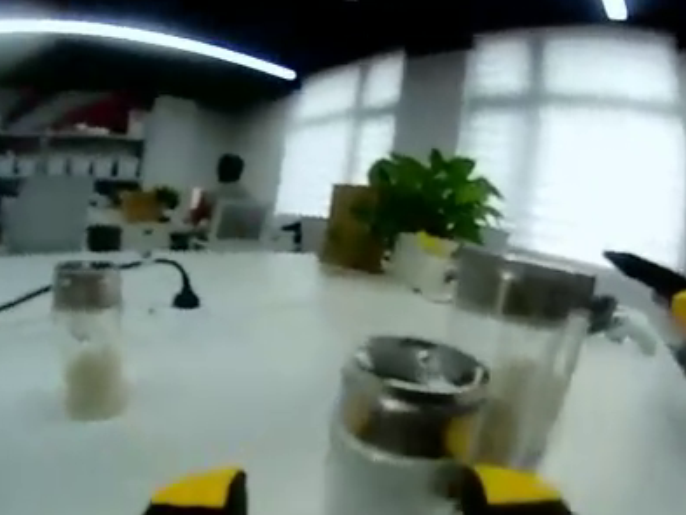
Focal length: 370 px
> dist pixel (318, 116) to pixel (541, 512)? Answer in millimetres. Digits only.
4258
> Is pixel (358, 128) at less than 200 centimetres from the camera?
Nope
